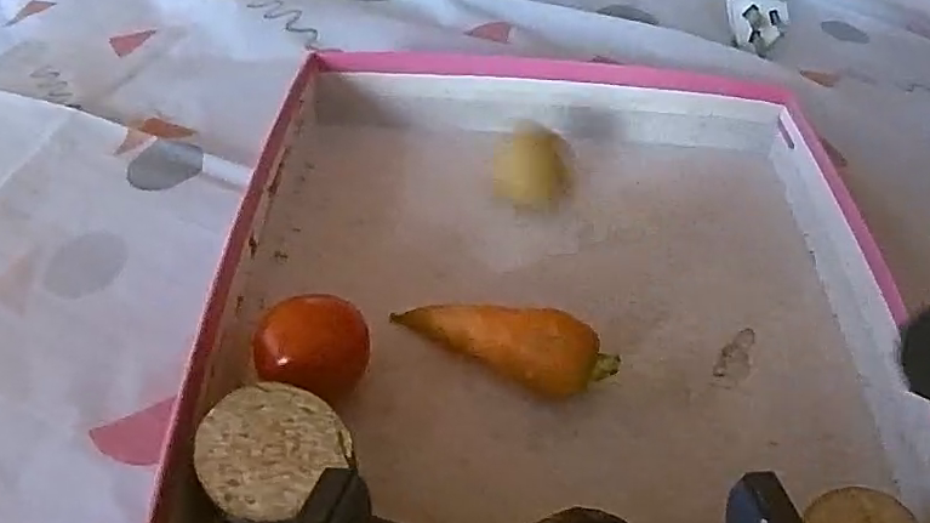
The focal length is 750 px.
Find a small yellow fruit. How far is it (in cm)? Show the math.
Pixel: (526, 169)
Edges: (492, 167), (571, 167)
Size in pixels = 571 - 492 = 79 px
Real size ≈ 2.8 cm
Distance = focal length × real size / size in pixels = 750 × 2.8 / 79 = 26.6 cm
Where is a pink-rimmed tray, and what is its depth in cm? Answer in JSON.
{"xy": [269, 193], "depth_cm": 20.8}
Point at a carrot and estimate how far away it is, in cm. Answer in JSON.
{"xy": [508, 346], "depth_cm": 18.8}
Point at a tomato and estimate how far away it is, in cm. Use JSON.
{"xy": [313, 346], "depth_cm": 17.0}
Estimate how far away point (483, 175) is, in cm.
25.6
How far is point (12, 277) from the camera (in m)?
0.200
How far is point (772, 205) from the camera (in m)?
0.266
